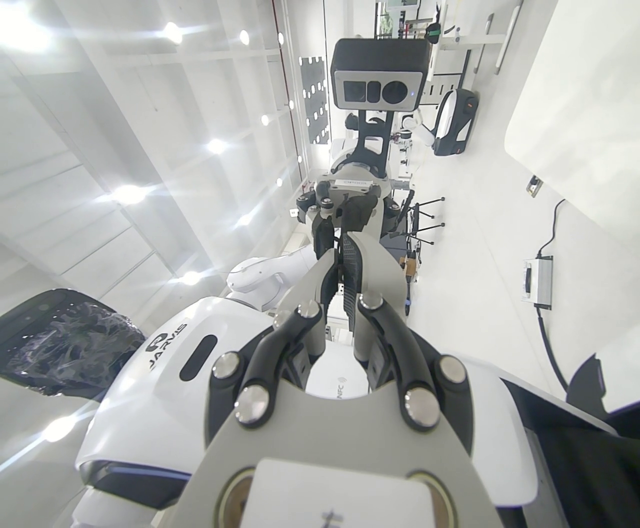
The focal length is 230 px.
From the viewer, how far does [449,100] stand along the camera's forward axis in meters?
2.518

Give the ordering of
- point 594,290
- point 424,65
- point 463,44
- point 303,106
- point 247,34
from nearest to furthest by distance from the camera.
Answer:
1. point 424,65
2. point 594,290
3. point 463,44
4. point 247,34
5. point 303,106

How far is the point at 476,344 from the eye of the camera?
1.930 m

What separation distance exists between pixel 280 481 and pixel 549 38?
0.682 m

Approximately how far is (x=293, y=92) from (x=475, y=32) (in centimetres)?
574.2

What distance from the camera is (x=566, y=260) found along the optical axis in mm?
1129

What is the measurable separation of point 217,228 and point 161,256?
1236 millimetres

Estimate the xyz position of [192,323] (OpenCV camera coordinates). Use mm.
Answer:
(-251, 130, 380)

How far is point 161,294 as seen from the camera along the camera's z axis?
429.0 cm

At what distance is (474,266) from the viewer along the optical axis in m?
2.137

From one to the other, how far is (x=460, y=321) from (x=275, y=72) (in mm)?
7649

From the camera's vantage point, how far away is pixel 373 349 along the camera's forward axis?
0.283ft

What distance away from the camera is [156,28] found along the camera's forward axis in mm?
3715

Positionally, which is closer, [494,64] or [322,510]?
[322,510]

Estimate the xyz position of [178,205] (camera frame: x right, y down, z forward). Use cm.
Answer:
(-313.0, -81.7, 432.7)

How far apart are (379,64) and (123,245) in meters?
5.110

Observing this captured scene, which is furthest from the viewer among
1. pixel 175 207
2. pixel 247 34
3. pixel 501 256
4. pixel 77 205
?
pixel 247 34

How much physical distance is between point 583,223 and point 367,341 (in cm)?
150.1

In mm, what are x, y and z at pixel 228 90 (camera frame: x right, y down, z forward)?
(-2517, -3556, 5040)

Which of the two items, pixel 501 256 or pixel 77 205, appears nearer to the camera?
pixel 501 256

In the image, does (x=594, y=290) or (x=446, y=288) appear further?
(x=446, y=288)

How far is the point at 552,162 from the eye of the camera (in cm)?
36.3

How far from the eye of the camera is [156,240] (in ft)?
13.675
